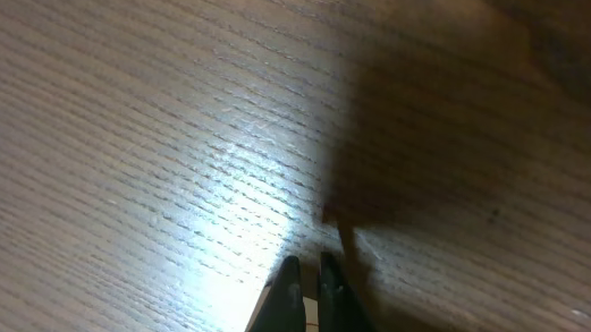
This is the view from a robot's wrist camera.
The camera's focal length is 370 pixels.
1. Roughly how far is the point at (589, 169) from the point at (340, 10) in the actual scene (centimetres)? Round it. Tell me briefly.
Around 8 cm.
2. depth of the point at (537, 20)
Measure in centimetres. Round it. Tell me briefly.
9 cm or so.
3. Now find how far the point at (377, 253) is from the point at (317, 145). Measure in centimetres. Round it. Tell me briefly.
Around 4 cm.
4. What's the camera's distance to the point at (340, 10) (centimetres)? Round it. Answer in a sentence.
I'd say 9 cm.
5. I want to know how far the point at (589, 169) is from the camera. Measure in centimetres. Round it. Tell me briefly.
9 cm, roughly.
6. Please verify whether the lens is less than 20 cm from the point at (410, 32).
yes
7. Report the point-to-point distance between the point at (558, 257) and the point at (537, 20). Measure in centimetres. Round it. Tell me briefly.
Close to 6 cm.
